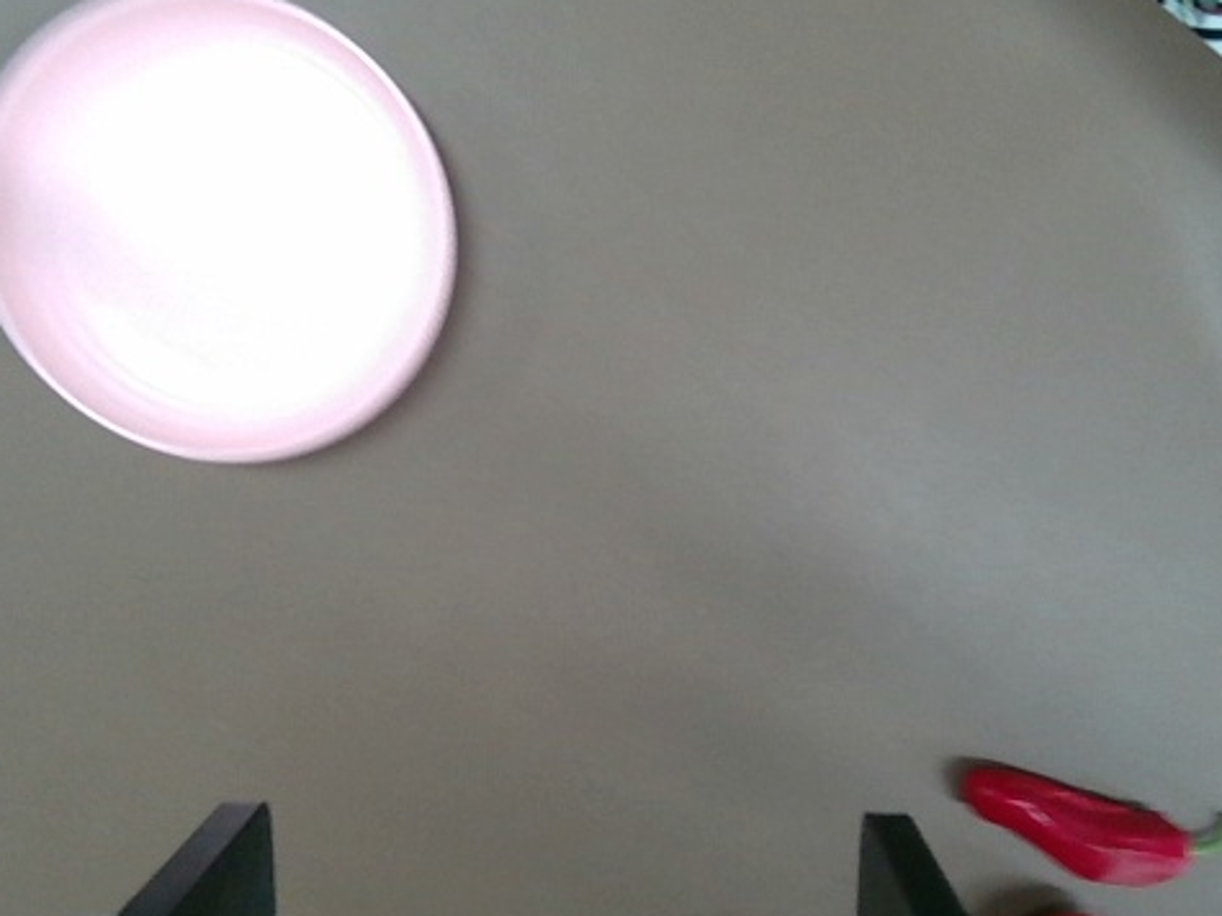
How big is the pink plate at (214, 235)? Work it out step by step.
True size: about 19.7 cm
Edge pixels: (48, 382), (370, 60)
Size in the image = sqrt((370 - 48)^2 + (382 - 60)^2) = 455 px
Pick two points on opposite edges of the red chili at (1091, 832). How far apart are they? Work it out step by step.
True size: about 13.3 cm
Edge pixels: (971, 806), (1197, 855)
Size in the image = sqrt((1197 - 971)^2 + (855 - 806)^2) = 231 px
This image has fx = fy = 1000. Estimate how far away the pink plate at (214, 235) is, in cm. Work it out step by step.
Depth = focal length * true size / size in the image = 1000 * 19.7 / 455 = 43.3 cm
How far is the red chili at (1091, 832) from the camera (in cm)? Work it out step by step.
Depth = focal length * true size / size in the image = 1000 * 13.3 / 231 = 57.6 cm
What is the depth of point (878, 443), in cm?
51.0
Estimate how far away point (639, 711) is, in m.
0.52
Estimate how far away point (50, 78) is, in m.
0.41
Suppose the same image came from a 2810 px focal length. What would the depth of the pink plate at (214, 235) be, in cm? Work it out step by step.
Depth = focal length * true size / size in the image = 2810 * 19.7 / 455 = 121.7 cm
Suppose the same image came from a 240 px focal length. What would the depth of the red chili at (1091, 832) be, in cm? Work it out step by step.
Depth = focal length * true size / size in the image = 240 * 13.3 / 231 = 13.8 cm
